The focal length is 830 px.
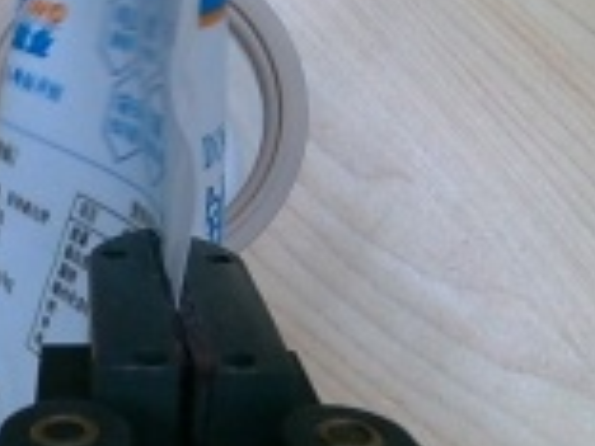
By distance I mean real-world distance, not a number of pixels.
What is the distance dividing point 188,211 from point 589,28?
24.3cm

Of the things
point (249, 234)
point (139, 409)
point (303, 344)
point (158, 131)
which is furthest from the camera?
point (303, 344)

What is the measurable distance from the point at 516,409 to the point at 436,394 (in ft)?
0.090

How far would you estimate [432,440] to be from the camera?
0.290 meters

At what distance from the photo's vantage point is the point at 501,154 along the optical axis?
30.7 centimetres

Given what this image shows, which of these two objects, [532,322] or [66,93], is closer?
[66,93]

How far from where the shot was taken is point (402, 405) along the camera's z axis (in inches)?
11.36

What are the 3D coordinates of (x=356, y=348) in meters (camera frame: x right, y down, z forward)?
(0.018, 0.042, 0.287)

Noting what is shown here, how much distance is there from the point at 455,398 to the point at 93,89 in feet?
0.657

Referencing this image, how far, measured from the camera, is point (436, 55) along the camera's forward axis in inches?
12.00

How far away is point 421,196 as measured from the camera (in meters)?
0.298

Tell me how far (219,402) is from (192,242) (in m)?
0.043

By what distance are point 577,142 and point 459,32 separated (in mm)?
55

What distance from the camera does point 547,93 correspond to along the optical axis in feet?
1.027

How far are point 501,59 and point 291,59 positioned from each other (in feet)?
0.445

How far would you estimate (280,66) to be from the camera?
0.193 m

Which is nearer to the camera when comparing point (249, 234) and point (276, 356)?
point (276, 356)

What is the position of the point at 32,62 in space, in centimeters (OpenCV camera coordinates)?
(-4.3, -2.7, 13.2)

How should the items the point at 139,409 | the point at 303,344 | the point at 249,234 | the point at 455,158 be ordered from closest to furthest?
the point at 139,409
the point at 249,234
the point at 303,344
the point at 455,158

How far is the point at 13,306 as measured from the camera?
0.476ft

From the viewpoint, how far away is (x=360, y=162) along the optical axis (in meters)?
0.294

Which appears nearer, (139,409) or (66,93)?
(139,409)

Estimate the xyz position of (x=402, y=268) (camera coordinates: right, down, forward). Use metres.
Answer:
(0.033, 0.016, 0.294)
